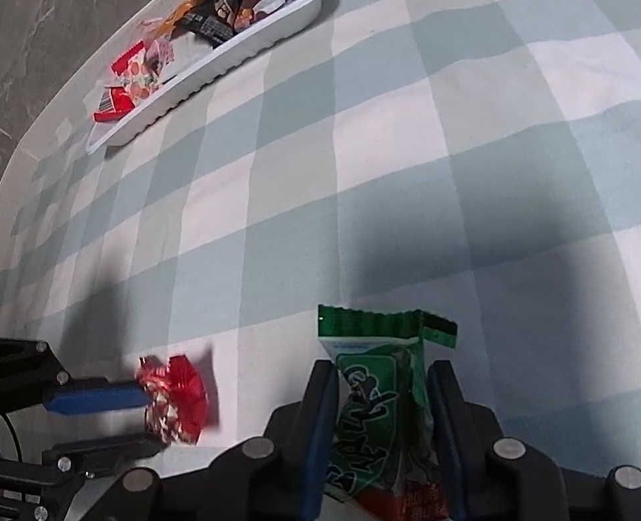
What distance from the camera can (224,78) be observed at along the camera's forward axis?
0.298 m

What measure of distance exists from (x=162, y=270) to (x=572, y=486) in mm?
232

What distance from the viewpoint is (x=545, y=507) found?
55mm

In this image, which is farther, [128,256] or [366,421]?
[128,256]

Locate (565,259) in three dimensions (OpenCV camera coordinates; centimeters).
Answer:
(8.3, -0.1, 11.9)

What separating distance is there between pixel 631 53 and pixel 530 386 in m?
0.161

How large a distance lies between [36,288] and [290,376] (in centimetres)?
37.2

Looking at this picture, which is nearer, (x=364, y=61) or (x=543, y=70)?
(x=543, y=70)

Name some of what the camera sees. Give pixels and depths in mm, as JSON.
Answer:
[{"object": "white tray", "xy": [253, 43], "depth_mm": 268}]

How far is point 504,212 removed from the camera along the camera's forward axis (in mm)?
138

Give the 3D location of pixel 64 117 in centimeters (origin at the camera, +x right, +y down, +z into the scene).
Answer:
(-43.8, -23.4, 54.9)

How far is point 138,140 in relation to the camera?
343mm

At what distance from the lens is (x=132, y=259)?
0.261 meters

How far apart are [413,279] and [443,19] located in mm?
161

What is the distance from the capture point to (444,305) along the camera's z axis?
13.7 centimetres

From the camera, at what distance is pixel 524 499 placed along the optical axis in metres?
0.058

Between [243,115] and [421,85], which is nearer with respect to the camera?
[421,85]

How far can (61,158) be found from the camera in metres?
0.505
